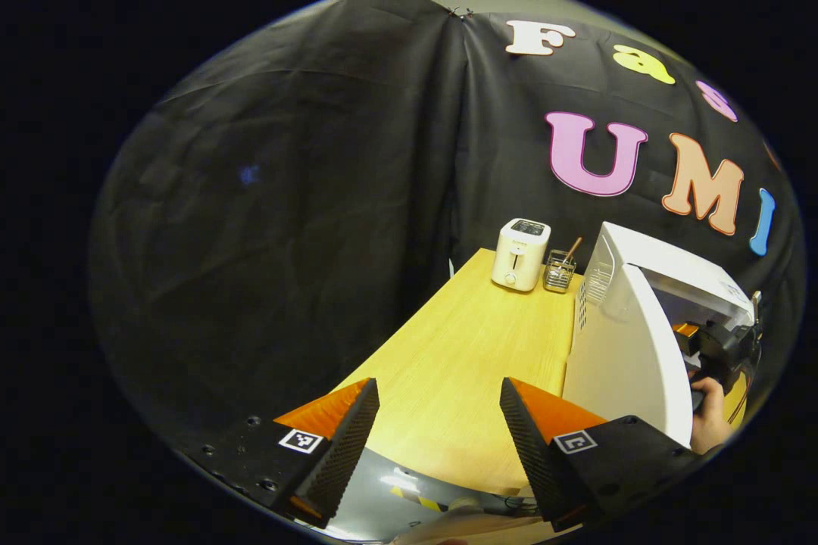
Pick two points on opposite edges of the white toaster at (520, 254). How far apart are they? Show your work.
Actual span ~ 11.9 cm
Endpoints: (496, 248), (543, 260)
Apparent span = sqrt((543 - 496)**2 + (260 - 248)**2) = 49 px
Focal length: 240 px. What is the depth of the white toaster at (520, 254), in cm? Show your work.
Distance = focal length * actual span / apparent span = 240 * 11.9 / 49 = 58.3 cm
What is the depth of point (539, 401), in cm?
10.3
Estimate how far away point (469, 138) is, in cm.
68.7
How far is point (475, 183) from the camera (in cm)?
75.6
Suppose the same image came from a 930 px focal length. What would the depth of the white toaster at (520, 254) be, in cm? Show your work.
Distance = focal length * actual span / apparent span = 930 * 11.9 / 49 = 225.9 cm
